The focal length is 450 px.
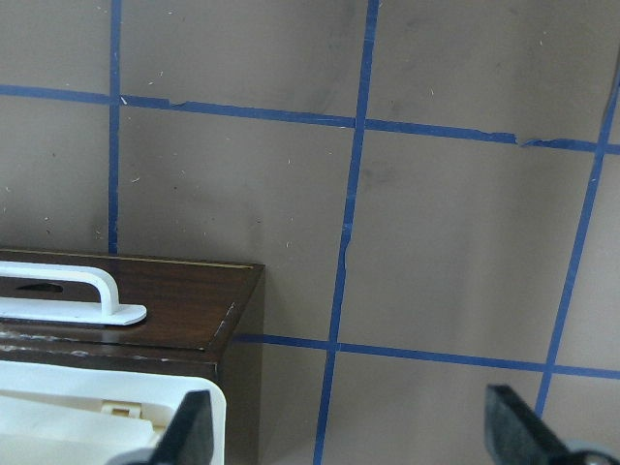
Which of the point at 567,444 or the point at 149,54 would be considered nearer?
the point at 149,54

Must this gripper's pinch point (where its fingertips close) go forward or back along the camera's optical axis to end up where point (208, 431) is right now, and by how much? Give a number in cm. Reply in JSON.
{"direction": "back", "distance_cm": 2.0}

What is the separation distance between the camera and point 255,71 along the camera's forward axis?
0.433 m

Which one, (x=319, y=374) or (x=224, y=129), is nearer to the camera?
(x=224, y=129)

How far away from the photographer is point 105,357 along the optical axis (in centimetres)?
26.9

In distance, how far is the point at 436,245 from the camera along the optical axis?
1.523 ft

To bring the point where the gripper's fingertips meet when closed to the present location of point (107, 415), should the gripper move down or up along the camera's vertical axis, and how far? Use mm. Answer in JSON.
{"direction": "down", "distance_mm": 47}

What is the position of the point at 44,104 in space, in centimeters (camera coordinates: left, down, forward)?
(26.6, -13.0, 44.5)

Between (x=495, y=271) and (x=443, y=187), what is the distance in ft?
0.348

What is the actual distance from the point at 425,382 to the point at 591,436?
0.202 metres

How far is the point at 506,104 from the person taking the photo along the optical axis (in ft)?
1.417

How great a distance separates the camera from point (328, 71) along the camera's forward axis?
431 millimetres

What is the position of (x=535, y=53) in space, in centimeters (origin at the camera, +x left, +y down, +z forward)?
(-21.1, -17.0, 42.1)

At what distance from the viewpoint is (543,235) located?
45.8 cm

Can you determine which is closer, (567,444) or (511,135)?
(511,135)

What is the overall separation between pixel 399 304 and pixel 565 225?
18.6cm

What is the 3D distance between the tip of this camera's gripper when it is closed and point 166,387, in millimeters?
145

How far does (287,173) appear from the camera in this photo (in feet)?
1.486

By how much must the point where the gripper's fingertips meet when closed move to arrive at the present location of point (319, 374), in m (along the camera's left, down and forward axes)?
(0.003, 0.098, 0.338)

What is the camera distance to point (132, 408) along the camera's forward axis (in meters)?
0.258

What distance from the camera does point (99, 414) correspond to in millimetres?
261

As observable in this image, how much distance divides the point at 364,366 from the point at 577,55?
375 mm

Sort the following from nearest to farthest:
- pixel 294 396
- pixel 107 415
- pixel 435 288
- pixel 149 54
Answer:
pixel 107 415 < pixel 149 54 < pixel 435 288 < pixel 294 396

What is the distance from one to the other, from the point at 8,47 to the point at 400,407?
55.0cm

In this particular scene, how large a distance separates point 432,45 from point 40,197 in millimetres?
422

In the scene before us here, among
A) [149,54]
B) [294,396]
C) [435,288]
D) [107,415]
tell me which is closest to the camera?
[107,415]

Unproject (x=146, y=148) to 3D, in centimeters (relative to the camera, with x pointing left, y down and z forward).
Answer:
(16.5, -8.6, 45.2)
